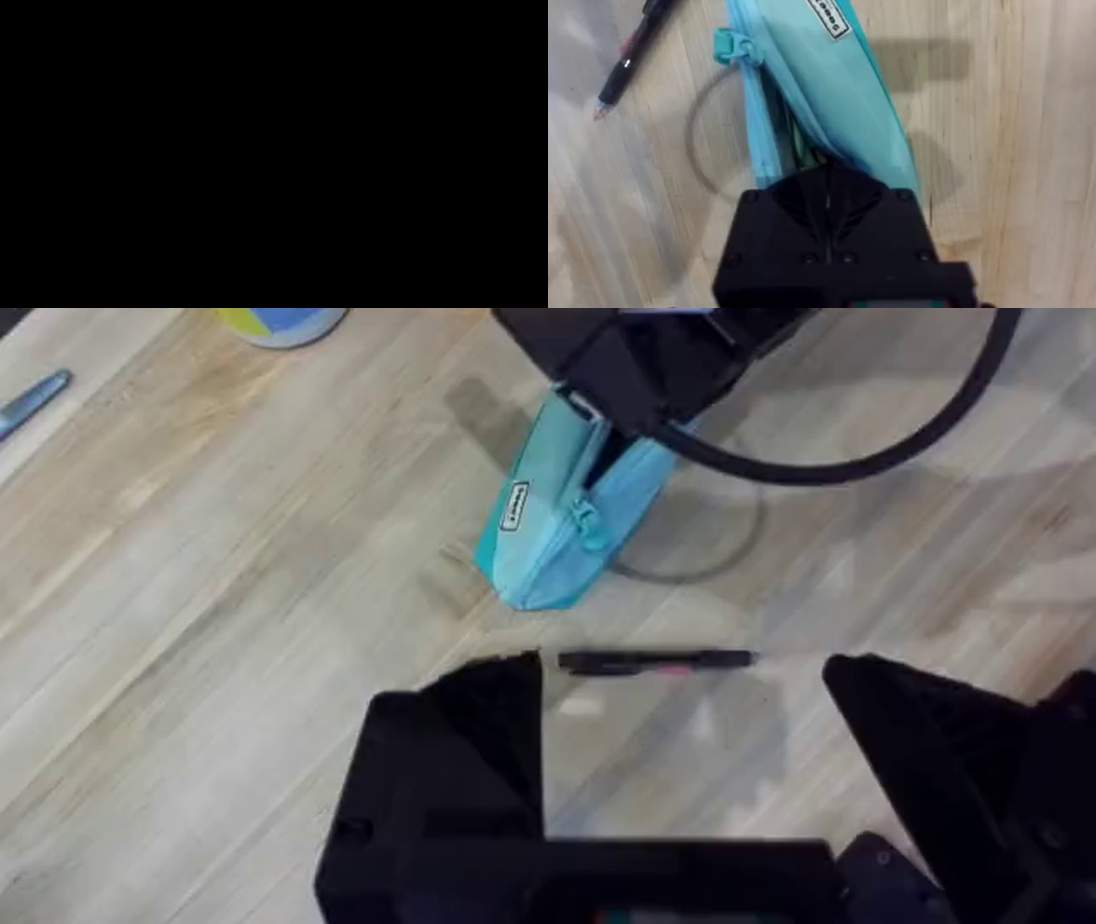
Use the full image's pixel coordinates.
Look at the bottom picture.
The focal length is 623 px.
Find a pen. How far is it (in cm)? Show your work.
Location: (654, 664)
Opposite edges: (557, 662), (755, 662)
Size in the image = 755 - 557 = 198 px
True size: about 13.0 cm
Depth = focal length * true size / size in the image = 623 * 13.0 / 198 = 40.9 cm
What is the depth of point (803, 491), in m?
0.433
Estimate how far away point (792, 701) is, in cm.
41.7
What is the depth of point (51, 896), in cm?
42.4
